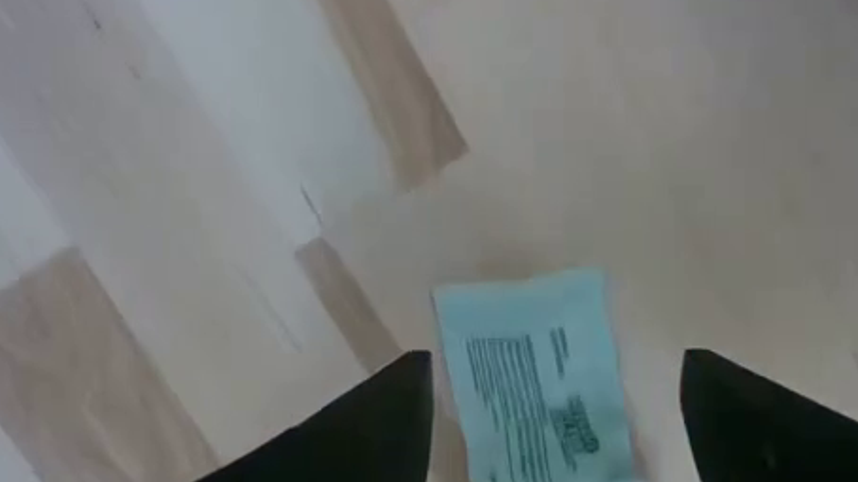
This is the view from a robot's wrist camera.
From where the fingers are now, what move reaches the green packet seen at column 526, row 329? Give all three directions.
0.6 cm left, then 0.4 cm up, then 1.2 cm forward
